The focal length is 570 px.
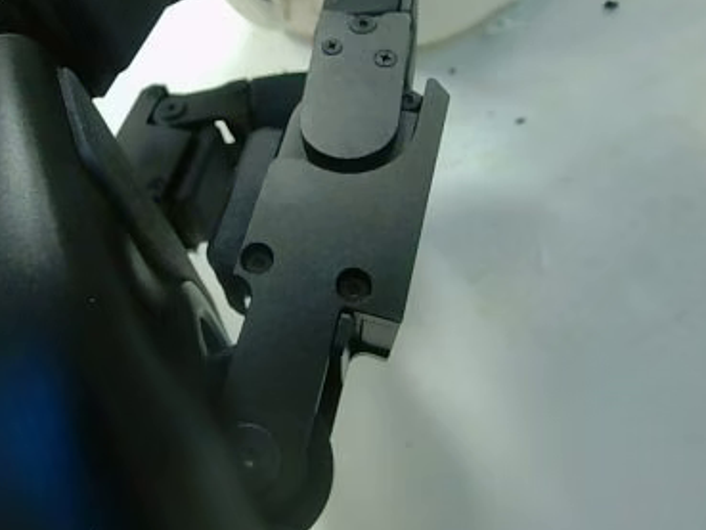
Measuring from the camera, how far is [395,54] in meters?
0.07

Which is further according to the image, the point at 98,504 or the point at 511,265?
the point at 511,265

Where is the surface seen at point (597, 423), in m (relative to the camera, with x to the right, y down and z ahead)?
(0.044, 0.028, 0.121)

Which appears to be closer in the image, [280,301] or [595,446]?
[280,301]

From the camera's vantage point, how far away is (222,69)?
0.22 metres

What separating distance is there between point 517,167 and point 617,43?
3.8 centimetres

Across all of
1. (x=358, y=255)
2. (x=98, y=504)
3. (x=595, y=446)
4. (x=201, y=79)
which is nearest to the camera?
(x=98, y=504)

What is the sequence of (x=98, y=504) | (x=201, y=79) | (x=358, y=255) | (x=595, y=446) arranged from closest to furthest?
(x=98, y=504)
(x=358, y=255)
(x=595, y=446)
(x=201, y=79)

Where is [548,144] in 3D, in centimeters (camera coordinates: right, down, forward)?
(4.5, -2.9, 14.4)

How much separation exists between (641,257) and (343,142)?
0.286 ft

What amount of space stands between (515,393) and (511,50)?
0.291 ft

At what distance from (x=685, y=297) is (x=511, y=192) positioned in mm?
40

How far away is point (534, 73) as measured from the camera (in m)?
0.15

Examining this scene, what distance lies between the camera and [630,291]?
126mm

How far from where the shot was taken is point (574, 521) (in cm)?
11.7

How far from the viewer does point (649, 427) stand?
0.384ft

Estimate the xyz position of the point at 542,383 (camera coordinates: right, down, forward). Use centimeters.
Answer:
(3.7, 2.3, 12.7)

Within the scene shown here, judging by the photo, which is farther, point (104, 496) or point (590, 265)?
point (590, 265)

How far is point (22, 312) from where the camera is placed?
1.50 inches

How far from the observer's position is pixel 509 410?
0.13 metres

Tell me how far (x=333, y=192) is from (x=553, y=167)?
9.5cm

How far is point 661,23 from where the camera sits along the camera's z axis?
143mm

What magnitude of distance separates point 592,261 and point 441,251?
3.2 centimetres
